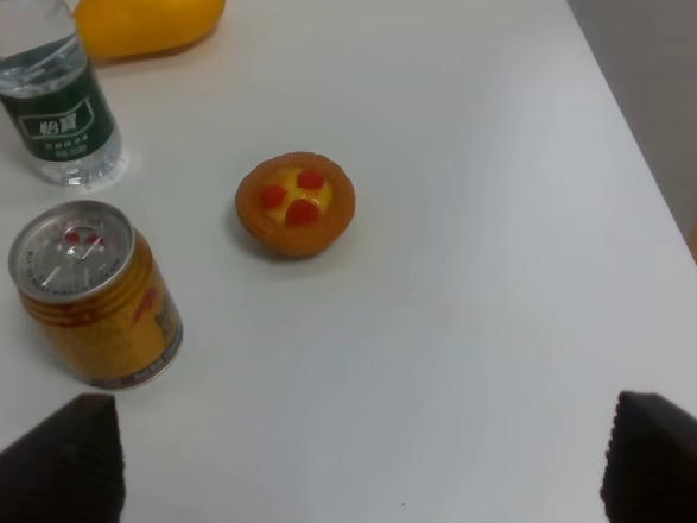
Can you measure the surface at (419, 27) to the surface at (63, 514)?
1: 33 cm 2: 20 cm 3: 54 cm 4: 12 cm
3
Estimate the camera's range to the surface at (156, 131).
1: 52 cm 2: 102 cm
1
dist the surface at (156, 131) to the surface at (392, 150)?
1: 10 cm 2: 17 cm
2
